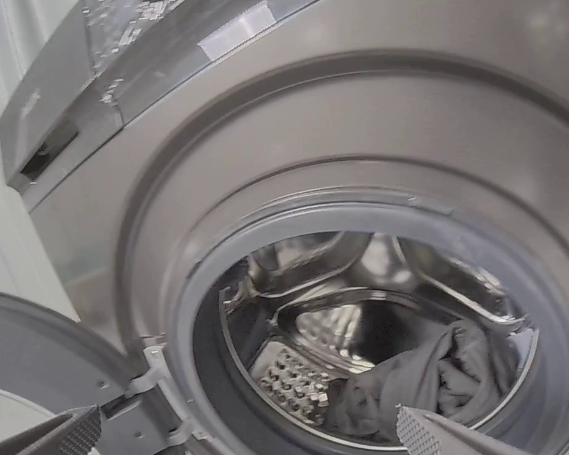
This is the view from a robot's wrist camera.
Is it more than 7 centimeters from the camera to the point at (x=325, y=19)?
yes
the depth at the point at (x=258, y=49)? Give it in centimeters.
Roughly 15.9 centimeters.
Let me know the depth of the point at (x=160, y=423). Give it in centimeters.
27.5 centimeters, roughly.
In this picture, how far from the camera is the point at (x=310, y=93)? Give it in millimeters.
I'd estimate 165 millimeters.
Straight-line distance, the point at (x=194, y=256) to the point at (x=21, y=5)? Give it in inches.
54.6 inches or so.
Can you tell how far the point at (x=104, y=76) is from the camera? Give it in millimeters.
Somewhere near 189 millimeters.
